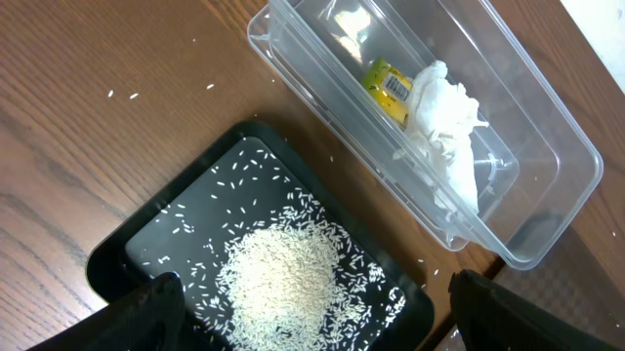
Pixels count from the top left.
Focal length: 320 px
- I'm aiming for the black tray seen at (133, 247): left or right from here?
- left
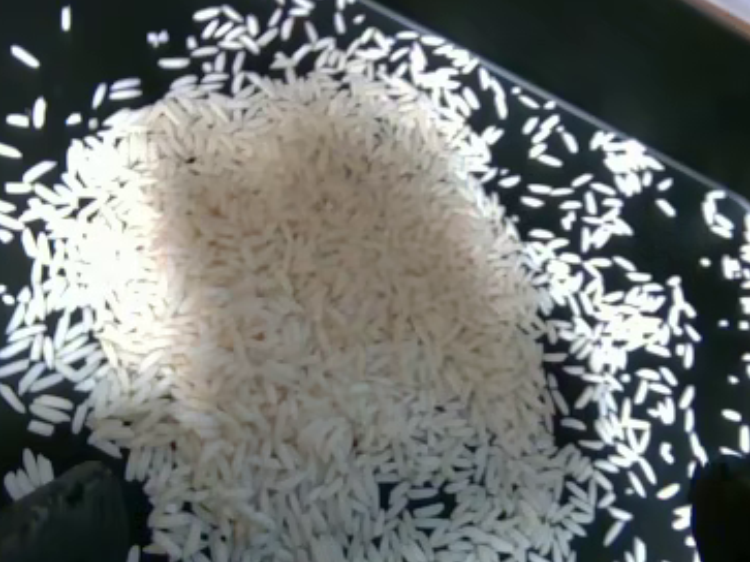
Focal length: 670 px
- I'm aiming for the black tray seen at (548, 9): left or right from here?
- right
